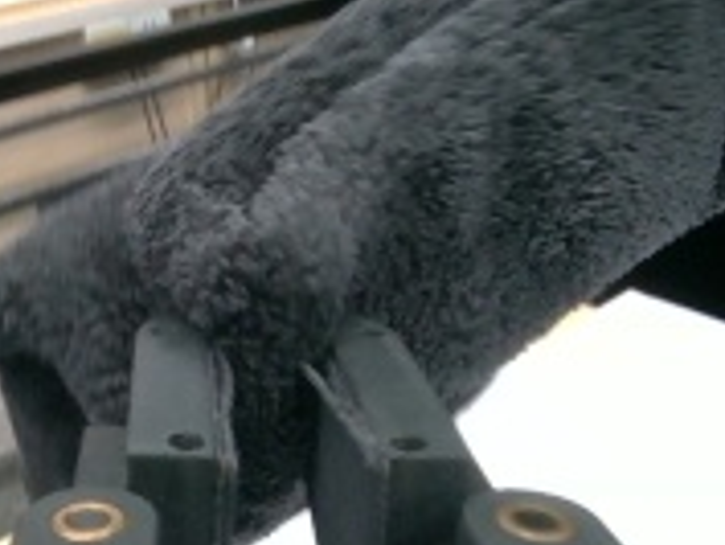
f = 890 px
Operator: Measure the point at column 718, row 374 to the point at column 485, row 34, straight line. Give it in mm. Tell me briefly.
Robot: Looks like 522 mm.
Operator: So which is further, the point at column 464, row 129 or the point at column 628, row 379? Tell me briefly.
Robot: The more distant is the point at column 628, row 379.
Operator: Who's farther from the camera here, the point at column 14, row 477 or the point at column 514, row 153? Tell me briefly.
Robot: The point at column 14, row 477 is the more distant one.
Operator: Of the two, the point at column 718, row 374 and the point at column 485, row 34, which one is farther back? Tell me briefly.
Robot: It would be the point at column 718, row 374.
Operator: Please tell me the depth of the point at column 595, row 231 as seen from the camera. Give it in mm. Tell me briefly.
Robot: About 150 mm.
